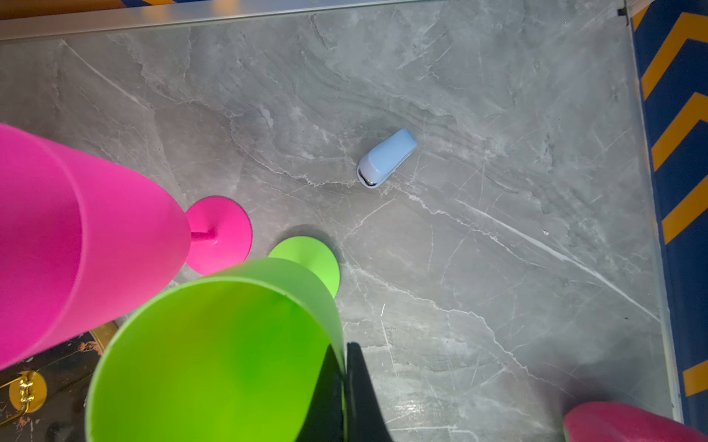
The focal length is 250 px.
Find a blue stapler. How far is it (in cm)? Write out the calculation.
Position in the image: (387, 155)
Edge pixels: (375, 147), (396, 168)
Apparent size = √((396 - 375)² + (168 - 147)²) = 30 px
True size ≈ 2.6 cm
Distance = focal length · true size / apparent size = 250 · 2.6 / 30 = 21.7 cm
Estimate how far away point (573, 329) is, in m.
0.249
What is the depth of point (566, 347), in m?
0.248
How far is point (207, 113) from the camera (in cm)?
25.8
